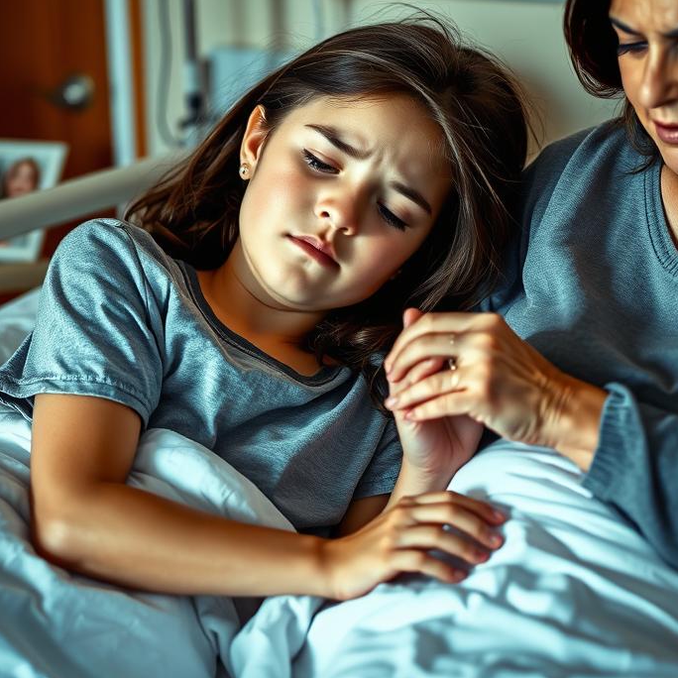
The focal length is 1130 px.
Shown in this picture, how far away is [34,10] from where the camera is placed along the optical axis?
7.97ft

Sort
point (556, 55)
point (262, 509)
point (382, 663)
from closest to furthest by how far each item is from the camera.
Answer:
1. point (382, 663)
2. point (262, 509)
3. point (556, 55)

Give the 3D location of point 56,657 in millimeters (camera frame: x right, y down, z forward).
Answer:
(-248, 280, 1015)

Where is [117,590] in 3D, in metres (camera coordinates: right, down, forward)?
(-0.21, 0.24, 1.08)

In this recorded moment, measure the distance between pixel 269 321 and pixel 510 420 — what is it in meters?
0.42

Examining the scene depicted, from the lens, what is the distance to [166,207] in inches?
58.8

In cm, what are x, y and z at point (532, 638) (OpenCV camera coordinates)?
(16, 25, 94)

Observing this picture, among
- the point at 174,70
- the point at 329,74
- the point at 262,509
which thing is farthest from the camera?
the point at 174,70

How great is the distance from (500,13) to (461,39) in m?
0.36

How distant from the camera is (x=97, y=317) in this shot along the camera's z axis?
1208 millimetres

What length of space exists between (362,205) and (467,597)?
47 centimetres

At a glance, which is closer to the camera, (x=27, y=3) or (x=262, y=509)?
(x=262, y=509)

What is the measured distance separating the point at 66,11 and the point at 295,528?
1.61m

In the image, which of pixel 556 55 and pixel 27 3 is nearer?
pixel 556 55

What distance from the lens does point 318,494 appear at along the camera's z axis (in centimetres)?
129

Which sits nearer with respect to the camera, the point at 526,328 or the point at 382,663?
the point at 382,663

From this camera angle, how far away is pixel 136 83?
2.44 m

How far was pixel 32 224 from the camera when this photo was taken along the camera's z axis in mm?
1623

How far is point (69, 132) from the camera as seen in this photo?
2.54 meters

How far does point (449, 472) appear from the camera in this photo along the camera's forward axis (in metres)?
1.26

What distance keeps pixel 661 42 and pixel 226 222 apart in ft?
2.04

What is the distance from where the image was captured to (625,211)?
1.28 metres

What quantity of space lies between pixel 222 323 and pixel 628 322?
46 centimetres
